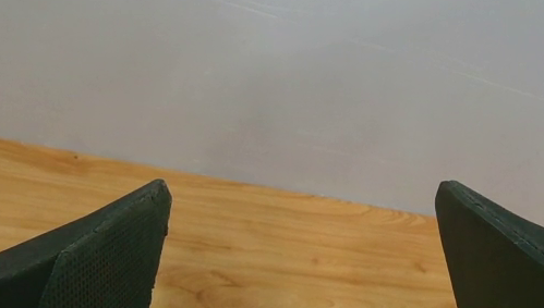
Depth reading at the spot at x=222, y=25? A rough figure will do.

43 cm

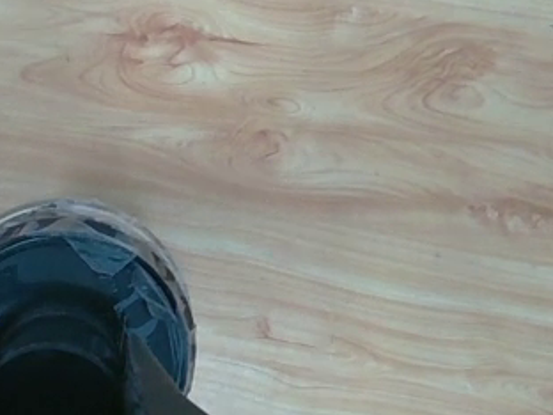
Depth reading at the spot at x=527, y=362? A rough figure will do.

35 cm

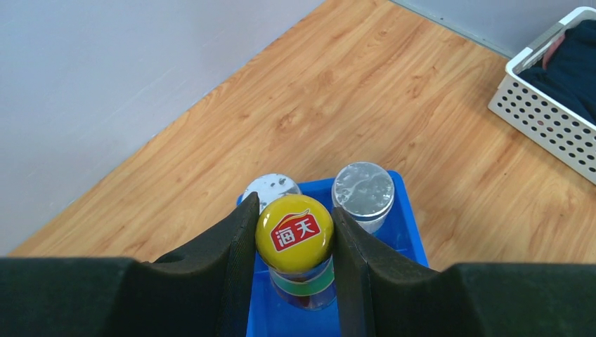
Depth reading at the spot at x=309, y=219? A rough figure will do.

12 cm

